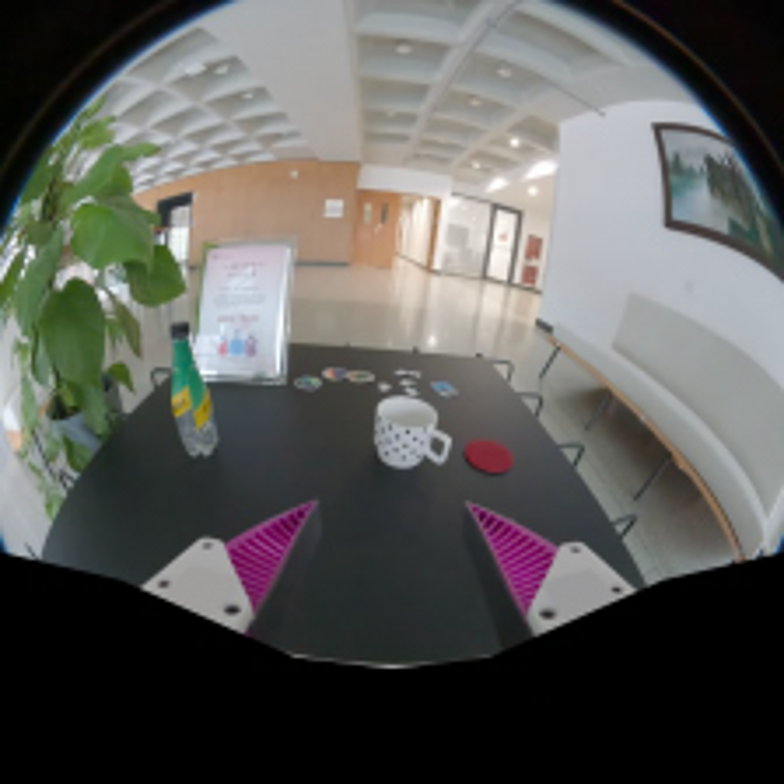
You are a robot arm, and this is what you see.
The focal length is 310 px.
1. Smaller in real life: the white sign stand at (243, 309) or the white mug?
white mug
2. As the image shows it, is the white mug left or right of the white sign stand at (243, 309)?
right
3. Which way along the image's horizontal axis does the green bottle need to go to meet the white mug? Reply with left or right.
right
4. depth check: moving the white sign stand at (243, 309) to the green bottle, does it go closer to the camera or farther from it?
closer
5. In the camera image, is the white sign stand at (243, 309) up or down from the white mug?
up
